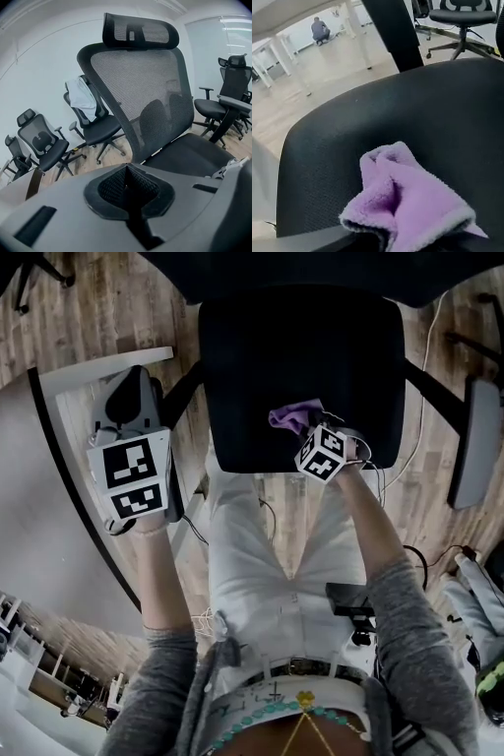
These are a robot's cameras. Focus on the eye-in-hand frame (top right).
### What's the z-distance of point x=434, y=59 from the camera?
134.1 cm

### What's the z-distance of the bunched cloth at x=402, y=198 from the camera?
8.9 cm

### What's the z-distance of point x=489, y=170 from the camera?
10.3 cm

### What's the z-distance of point x=367, y=68 from the camera?
155.9 cm

### What's the z-distance of point x=318, y=186 from the camera?
14.1 cm

### What's the z-distance of point x=460, y=205 from the camera?
6.6 cm

